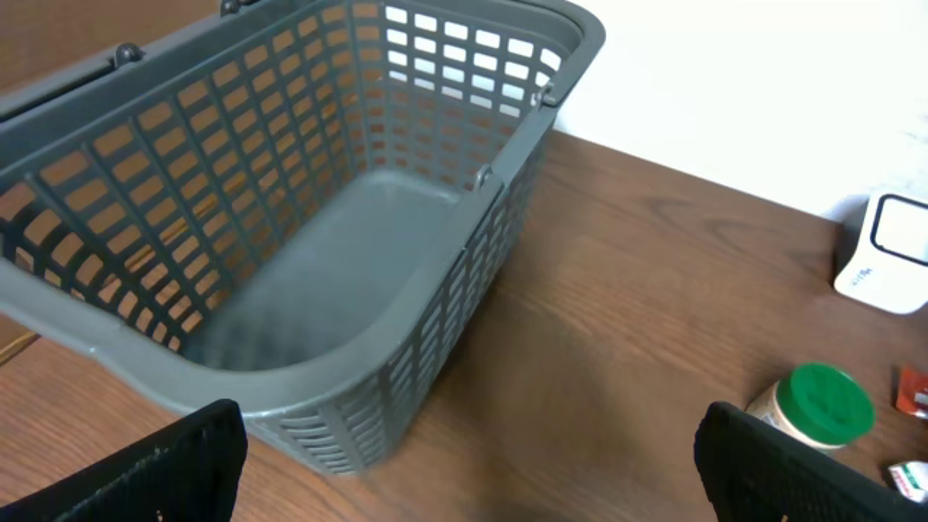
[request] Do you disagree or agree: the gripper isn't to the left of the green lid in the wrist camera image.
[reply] disagree
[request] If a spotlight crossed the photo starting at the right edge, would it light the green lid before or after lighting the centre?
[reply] before
